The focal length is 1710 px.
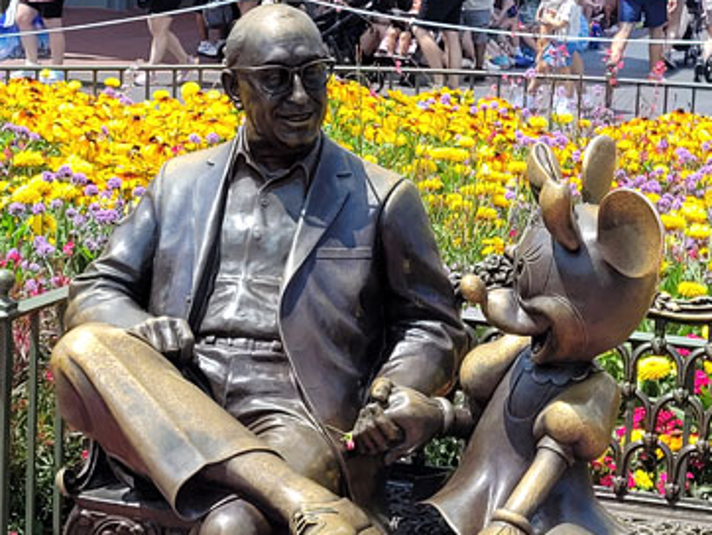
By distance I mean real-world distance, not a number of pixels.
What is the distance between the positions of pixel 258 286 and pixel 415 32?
1021 centimetres

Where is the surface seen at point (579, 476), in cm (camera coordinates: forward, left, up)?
(371, -48, -45)

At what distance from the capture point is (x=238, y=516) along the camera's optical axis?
138 inches

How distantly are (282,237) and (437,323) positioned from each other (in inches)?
16.5

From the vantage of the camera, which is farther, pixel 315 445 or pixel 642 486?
pixel 642 486

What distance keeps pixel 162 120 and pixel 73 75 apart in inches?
335

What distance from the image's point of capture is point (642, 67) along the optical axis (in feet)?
62.7

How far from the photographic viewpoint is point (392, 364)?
3936 millimetres

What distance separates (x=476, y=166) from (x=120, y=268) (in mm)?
3140

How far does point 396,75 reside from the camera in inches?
482

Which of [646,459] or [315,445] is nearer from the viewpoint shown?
[315,445]

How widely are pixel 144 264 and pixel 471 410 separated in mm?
854

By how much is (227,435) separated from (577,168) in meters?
3.67

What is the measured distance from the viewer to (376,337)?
4093mm

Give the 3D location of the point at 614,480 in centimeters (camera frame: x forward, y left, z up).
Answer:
(454, -68, -56)

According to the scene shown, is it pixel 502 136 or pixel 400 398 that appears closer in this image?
pixel 400 398

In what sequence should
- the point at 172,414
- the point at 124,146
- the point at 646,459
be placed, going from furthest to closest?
1. the point at 124,146
2. the point at 646,459
3. the point at 172,414

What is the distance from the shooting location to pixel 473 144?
7.37 m

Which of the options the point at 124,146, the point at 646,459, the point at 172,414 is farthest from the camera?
the point at 124,146

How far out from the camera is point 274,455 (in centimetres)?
356

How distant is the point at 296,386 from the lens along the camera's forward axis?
3916 millimetres

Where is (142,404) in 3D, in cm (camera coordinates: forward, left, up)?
(362, 45, -29)

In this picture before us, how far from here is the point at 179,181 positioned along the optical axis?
13.6ft
